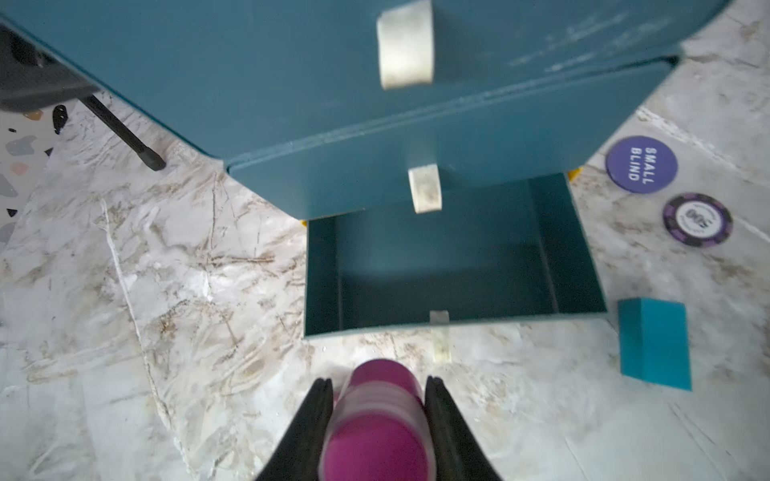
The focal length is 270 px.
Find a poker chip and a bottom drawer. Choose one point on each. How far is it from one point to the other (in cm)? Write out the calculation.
Poker chip: pixel (696, 217), depth ≈ 20.6 cm
Bottom drawer: pixel (490, 259), depth ≈ 23.2 cm
Difference across the image ≈ 15.0 cm
Depth difference = 23.2 - 20.6 = 2.6 cm
Total distance = √(difference across the image² + depth difference²) = √(15.0² + 2.6²) = 15.2 cm
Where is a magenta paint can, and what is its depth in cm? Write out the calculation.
Position in the image: (378, 445)
Opposite edges: (329, 420), (426, 420)
Size in pixels = 426 - 329 = 97 px
Physical size ≈ 2.7 cm
Depth = focal length × physical size / size in pixels = 270 × 2.7 / 97 = 7.5 cm
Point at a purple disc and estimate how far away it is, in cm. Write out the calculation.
Position in the image: (643, 166)
Opposite edges: (641, 136), (641, 193)
Size in pixels = 193 - 136 = 57 px
Physical size ≈ 4.8 cm
Depth = focal length × physical size / size in pixels = 270 × 4.8 / 57 = 22.7 cm
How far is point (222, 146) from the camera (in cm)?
11.3
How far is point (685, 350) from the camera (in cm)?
17.0
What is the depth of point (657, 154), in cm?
22.2
